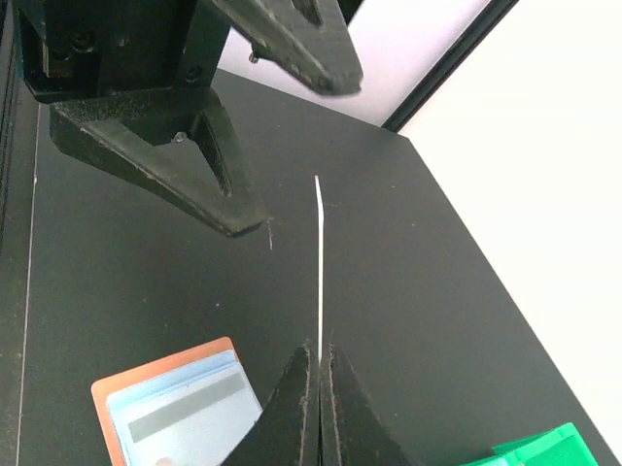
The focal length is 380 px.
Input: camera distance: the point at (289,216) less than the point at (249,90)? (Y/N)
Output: Y
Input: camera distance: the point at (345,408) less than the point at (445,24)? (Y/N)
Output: Y
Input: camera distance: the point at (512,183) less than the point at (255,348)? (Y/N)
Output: N
